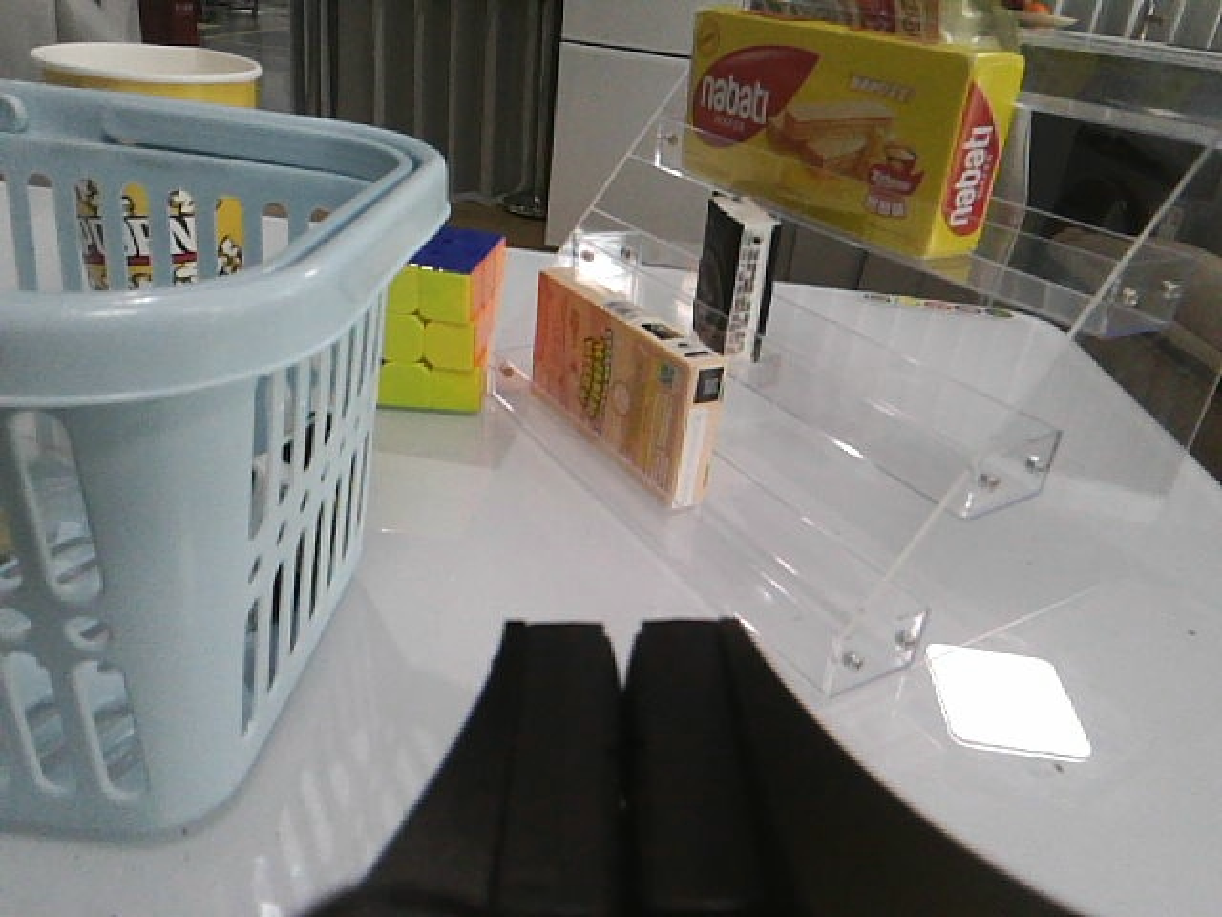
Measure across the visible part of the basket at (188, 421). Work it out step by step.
Physical size ≈ 25.5 cm
Edge pixels: (224, 109), (224, 799)
Size in the image = 799 - 109 = 690 px
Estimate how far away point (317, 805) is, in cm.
31.4
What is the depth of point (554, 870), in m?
0.073
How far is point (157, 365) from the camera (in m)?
0.191
